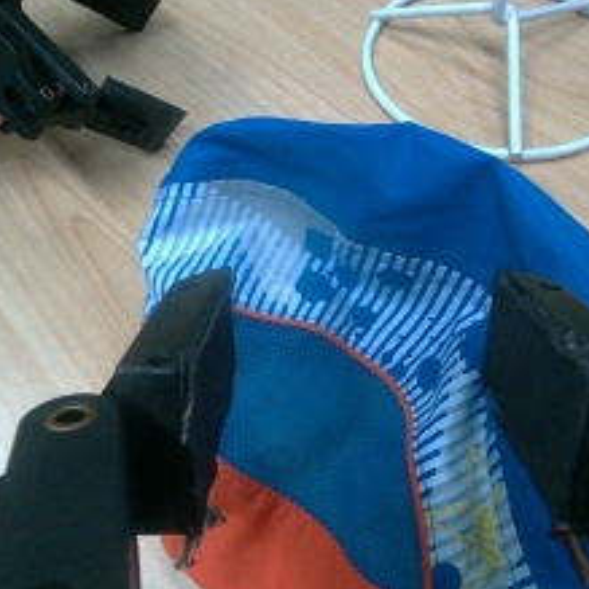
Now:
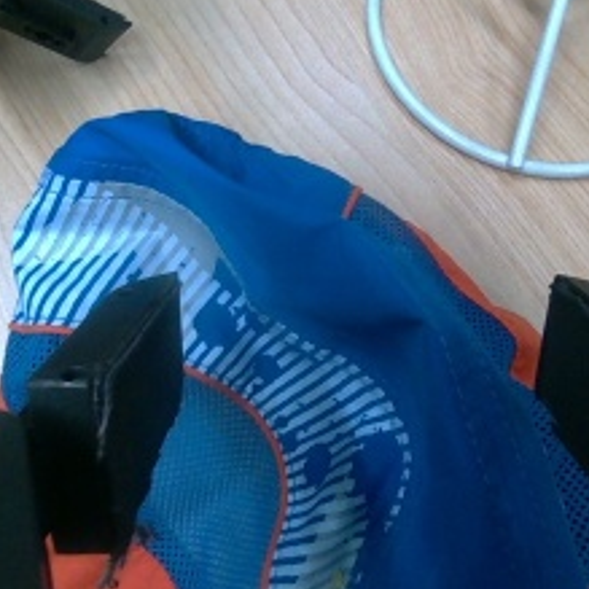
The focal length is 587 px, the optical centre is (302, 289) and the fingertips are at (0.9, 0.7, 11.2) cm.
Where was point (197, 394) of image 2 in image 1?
[311, 345]
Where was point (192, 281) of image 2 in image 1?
[288, 255]
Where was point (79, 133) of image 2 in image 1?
[189, 144]
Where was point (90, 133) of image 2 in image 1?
[198, 142]
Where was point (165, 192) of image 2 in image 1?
[260, 180]
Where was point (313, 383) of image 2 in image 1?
[407, 313]
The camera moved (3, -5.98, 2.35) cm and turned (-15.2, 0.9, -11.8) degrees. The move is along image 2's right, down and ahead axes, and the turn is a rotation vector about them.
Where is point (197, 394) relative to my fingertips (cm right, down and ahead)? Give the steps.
Match in image 1: (311, 345)
Lens distortion: small
Corrected for the turn = (311, 345) rotated by (15.2, -0.9, 11.8) degrees = (306, 189)
Parallax in y = 189 − 394 = -205 px
Pixels from centre = 189 − 289 = -100 px
Depth = (focal length × move down − pixels from centre × move ahead) ÷ parallax = (587 × (-5.98) − (-100) × 2.35) ÷ (-205) = (-3510.26 − (-235)) ÷ (-205) = -3275.26 ÷ (-205) = 16.0 cm
Right of the camera = (x − centre x) × depth ÷ focal length = (197 − 302) × 16.0 ÷ 587 = -2.9 cm
Down from the camera = (y − centre y) × depth ÷ focal length = (394 − 289) × 16.0 ÷ 587 = 2.9 cm
From the fingertips = (right, down, depth) − fingertips = (-2.9, 2.9, 16.0) − (0.9, 0.7, 11.2) = (-3.8, 2.2, 4.8) cm
Would closing now pinch that exact spot? no
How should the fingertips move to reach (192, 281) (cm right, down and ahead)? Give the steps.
Match in image 1: (288, 255)
Lens distortion: small
Corrected for the turn = (288, 255) rotated by (15.2, -0.9, 11.8) degrees = (302, 90)
Parallax in y = 90 − 281 = -191 px
Pixels from centre = 90 − 289 = -199 px
Depth = (focal length × move down − pixels from centre × move ahead) ÷ parallax = (587 × (-5.98) − (-199) × 2.35) ÷ (-191) = (-3510.26 − (-467.65)) ÷ (-191) = -3042.61 ÷ (-191) = 15.9 cm
Right of the camera = (x − centre x) × depth ÷ focal length = (192 − 302) × 15.9 ÷ 587 = -3.0 cm
Down from the camera = (y − centre y) × depth ÷ focal length = (281 − 289) × 15.9 ÷ 587 = -0.2 cm
From the fingertips = (right, down, depth) − fingertips = (-3.0, -0.2, 15.9) − (0.9, 0.7, 11.2) = (-3.9, -0.9, 4.7) cm
Would closing now pinch that exact spot? no
